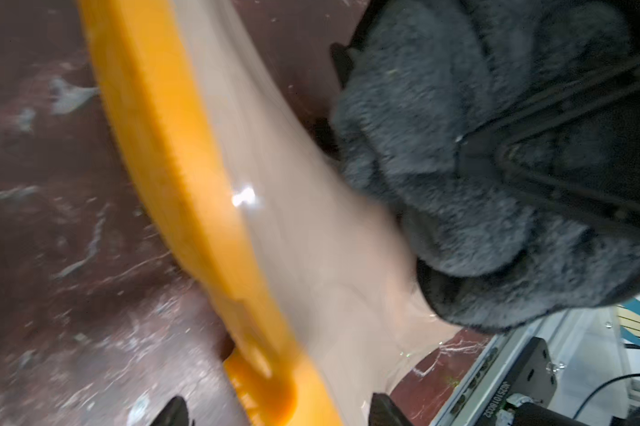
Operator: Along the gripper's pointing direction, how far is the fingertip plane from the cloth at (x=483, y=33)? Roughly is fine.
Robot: Approximately 0.05 m
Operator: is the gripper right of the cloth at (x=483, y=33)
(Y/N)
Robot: N
